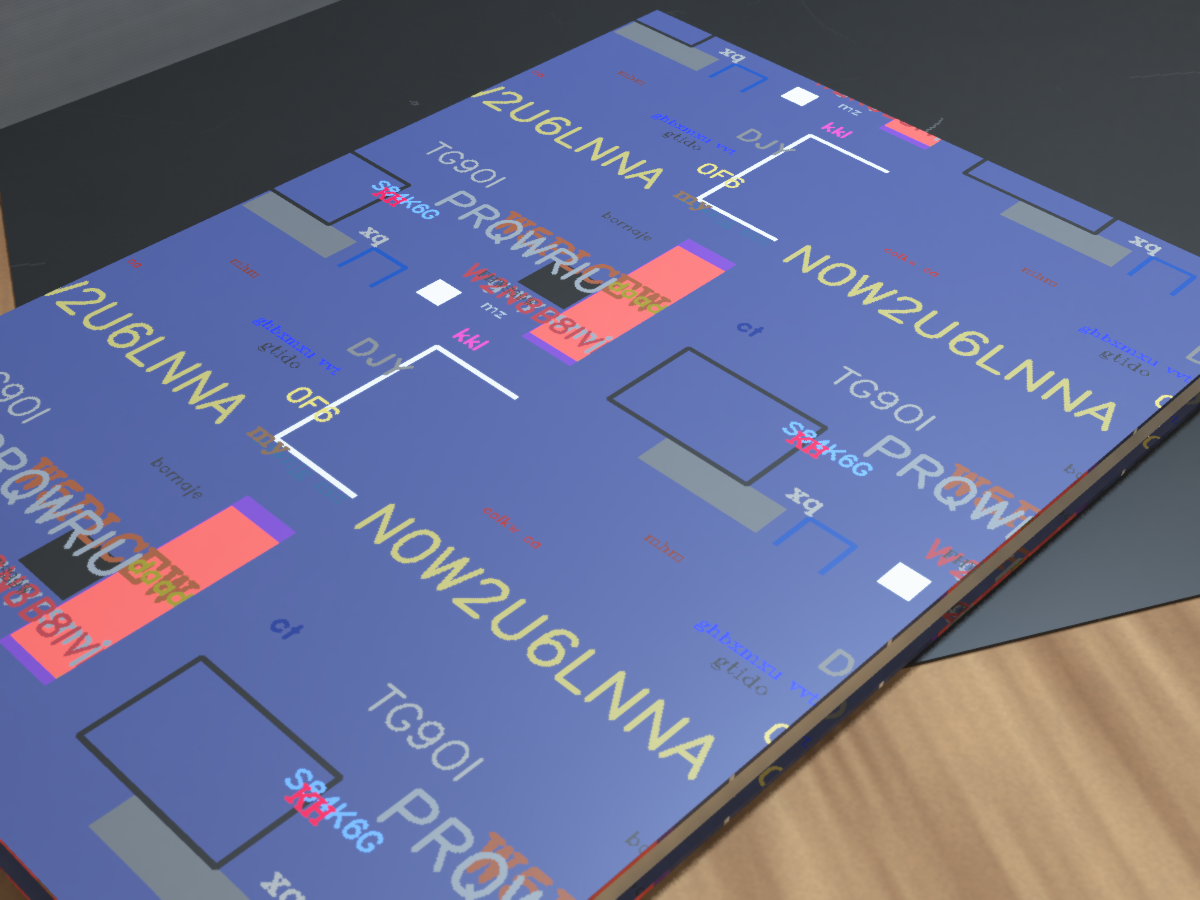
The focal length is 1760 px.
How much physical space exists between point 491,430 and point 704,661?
0.053 meters

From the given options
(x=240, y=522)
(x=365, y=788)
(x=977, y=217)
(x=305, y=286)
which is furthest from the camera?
(x=977, y=217)

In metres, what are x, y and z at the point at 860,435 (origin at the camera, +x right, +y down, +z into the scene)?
(0.038, -0.002, 0.254)

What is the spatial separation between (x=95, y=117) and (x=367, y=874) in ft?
0.628

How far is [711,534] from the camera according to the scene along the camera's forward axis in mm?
237

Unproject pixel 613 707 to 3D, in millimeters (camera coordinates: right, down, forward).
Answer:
(2, 31, 213)

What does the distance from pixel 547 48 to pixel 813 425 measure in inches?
5.40

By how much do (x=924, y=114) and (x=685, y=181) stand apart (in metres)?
0.065

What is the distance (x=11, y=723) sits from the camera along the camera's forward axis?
0.685 feet

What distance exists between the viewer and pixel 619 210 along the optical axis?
0.298 m

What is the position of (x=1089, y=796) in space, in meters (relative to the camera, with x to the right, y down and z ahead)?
(0.061, 0.043, 0.217)

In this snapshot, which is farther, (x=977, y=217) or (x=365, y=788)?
(x=977, y=217)

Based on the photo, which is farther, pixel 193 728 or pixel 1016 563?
pixel 1016 563

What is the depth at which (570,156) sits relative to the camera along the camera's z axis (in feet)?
1.018

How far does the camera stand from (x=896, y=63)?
359 mm

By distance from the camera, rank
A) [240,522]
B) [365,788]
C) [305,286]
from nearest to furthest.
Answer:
[365,788]
[240,522]
[305,286]

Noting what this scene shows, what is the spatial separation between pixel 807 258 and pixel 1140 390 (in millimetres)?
58

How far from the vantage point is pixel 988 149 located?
334 millimetres

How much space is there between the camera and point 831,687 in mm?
217

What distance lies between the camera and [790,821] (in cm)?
21.3

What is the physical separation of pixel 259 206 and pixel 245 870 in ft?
0.444

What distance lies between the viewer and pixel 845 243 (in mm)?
292

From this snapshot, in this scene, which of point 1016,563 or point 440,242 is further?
point 440,242
